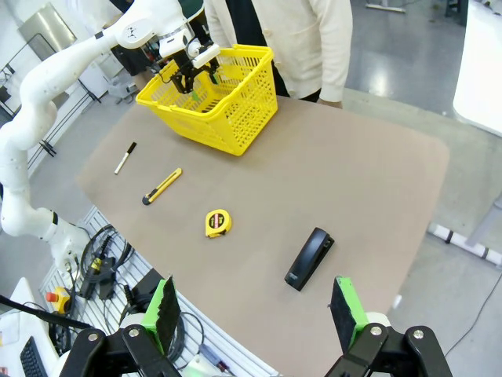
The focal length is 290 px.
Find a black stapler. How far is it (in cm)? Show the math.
Position in the image: (319, 241)
Edge pixels: (291, 285), (326, 232)
Span in the image = √((326 - 291)² + (285 - 232)²) = 64 px
Real span ≈ 11.3 cm
Distance from the camera = focal length · real span / span in the image = 290 · 11.3 / 64 = 51.2 cm
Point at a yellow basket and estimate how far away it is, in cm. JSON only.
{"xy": [222, 115], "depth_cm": 58.8}
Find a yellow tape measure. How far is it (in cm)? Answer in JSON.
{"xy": [218, 221], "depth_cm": 63.1}
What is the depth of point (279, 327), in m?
0.481
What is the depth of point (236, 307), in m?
0.530
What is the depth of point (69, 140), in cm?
345.6
